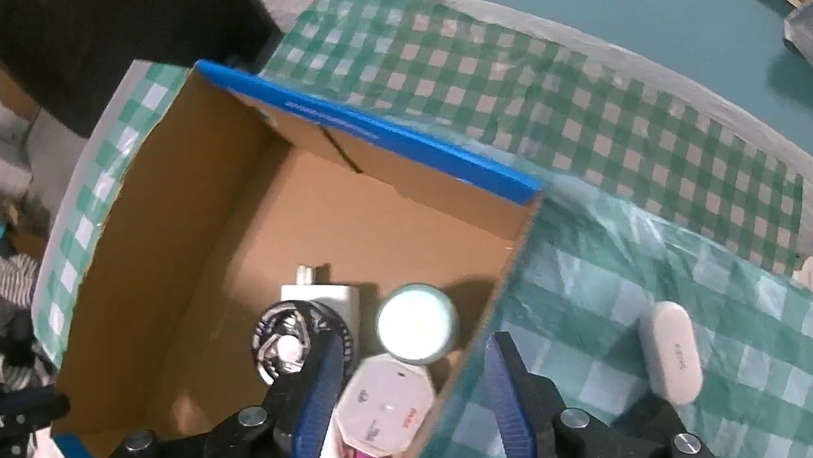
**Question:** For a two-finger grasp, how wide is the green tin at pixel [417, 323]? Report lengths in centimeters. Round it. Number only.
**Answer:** 4

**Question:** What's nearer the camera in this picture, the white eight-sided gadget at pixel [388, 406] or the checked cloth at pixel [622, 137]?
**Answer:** white eight-sided gadget

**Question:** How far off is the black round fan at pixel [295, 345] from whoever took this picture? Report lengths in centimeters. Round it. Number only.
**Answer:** 22

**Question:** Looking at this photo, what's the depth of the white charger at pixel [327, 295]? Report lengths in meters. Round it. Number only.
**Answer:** 0.25

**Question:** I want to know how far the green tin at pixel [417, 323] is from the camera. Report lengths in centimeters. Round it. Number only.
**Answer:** 20

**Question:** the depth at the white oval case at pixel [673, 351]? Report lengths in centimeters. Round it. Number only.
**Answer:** 21

